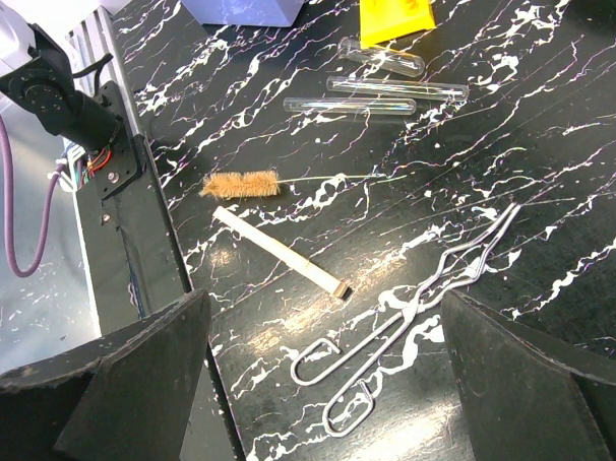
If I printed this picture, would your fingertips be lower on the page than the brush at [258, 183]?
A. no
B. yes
B. yes
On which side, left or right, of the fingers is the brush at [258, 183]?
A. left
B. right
A. left
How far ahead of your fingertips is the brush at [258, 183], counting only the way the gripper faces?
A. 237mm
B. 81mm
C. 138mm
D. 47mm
A. 237mm
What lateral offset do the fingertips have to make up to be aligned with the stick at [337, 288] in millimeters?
Right: 10mm
